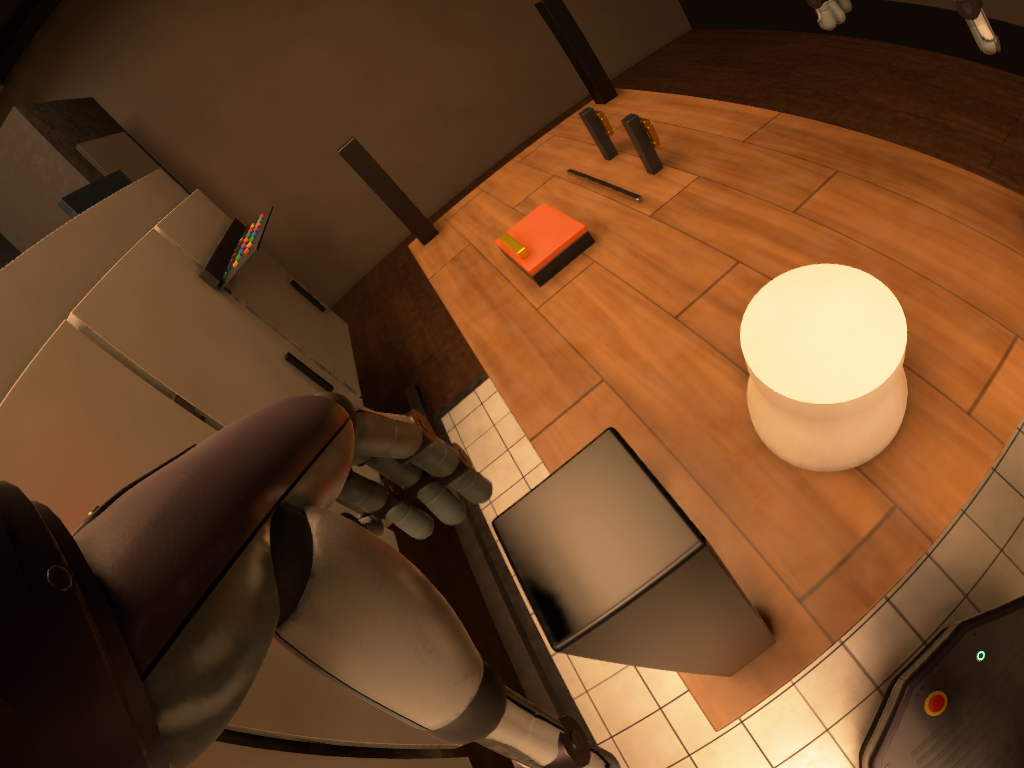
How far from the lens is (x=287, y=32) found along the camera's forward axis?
7.943ft

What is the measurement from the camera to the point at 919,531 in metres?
0.287

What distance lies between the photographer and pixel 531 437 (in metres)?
0.597

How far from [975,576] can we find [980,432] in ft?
2.859

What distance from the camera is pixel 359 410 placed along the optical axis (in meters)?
0.135

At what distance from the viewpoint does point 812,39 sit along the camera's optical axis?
2271 millimetres

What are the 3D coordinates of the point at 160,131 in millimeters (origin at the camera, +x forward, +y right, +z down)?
(2416, -2486, -1786)

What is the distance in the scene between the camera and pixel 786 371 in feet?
1.102

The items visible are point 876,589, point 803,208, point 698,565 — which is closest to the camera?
point 698,565

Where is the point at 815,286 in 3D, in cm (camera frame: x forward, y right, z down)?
(35.5, 26.5, -8.5)

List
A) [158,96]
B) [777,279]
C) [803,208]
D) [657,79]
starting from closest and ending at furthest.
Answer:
[777,279] → [803,208] → [158,96] → [657,79]

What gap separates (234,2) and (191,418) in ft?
10.737

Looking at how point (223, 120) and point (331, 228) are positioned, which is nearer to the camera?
point (223, 120)

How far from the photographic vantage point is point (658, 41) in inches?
132.28

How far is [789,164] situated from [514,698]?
78.5 centimetres

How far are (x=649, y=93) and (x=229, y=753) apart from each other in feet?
4.773

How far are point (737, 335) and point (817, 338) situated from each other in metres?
0.182

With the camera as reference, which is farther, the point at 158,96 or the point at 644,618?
the point at 158,96

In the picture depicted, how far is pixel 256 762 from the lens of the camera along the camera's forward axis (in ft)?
1.249

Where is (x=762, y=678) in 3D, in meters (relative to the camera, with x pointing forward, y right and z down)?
(0.303, 0.204, 0.240)

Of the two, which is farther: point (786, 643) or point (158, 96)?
point (158, 96)

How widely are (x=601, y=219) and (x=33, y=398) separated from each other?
3.068ft

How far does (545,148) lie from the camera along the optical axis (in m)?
1.099
